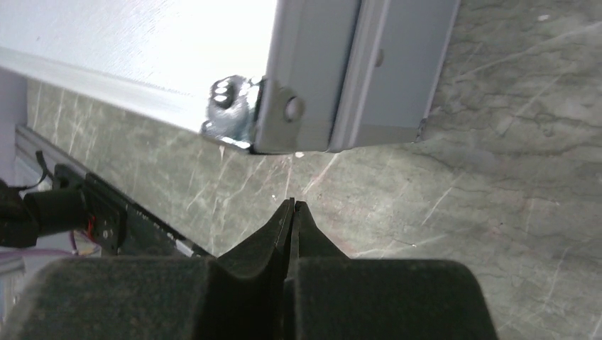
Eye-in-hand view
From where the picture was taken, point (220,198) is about 30cm away.
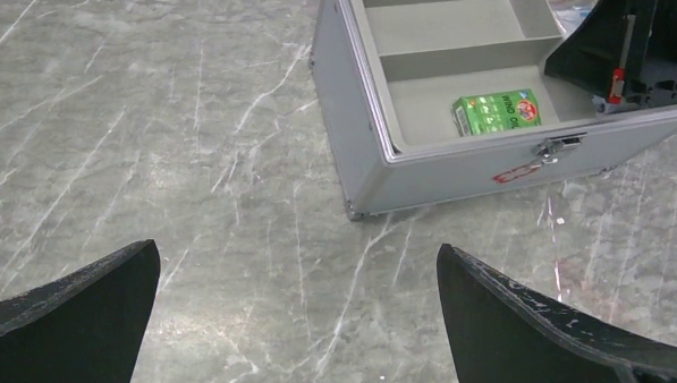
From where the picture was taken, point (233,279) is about 37cm away.
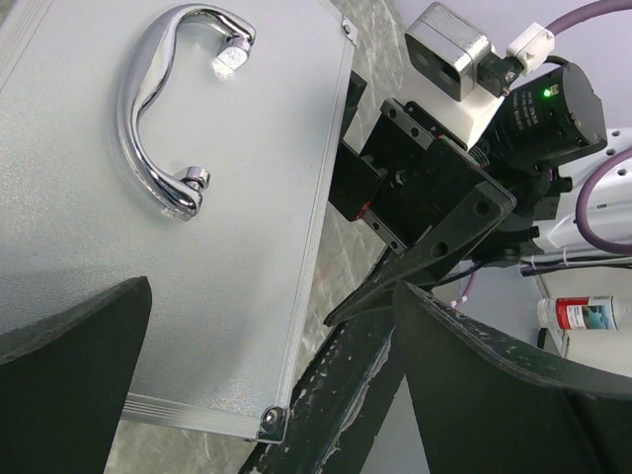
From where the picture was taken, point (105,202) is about 15cm away.
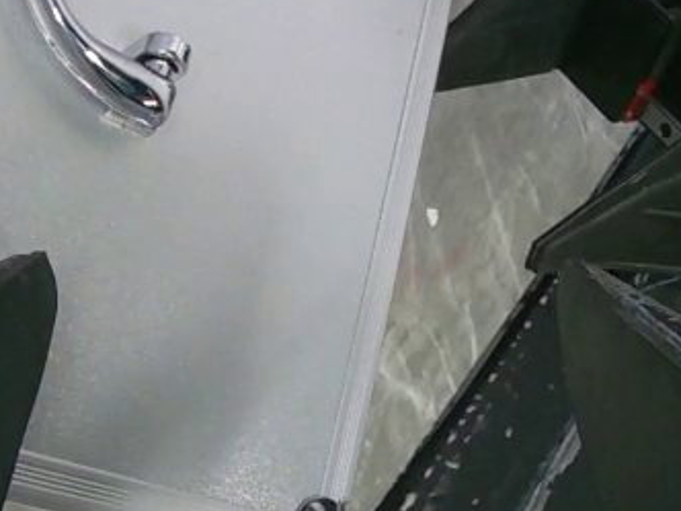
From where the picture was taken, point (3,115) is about 17cm away.
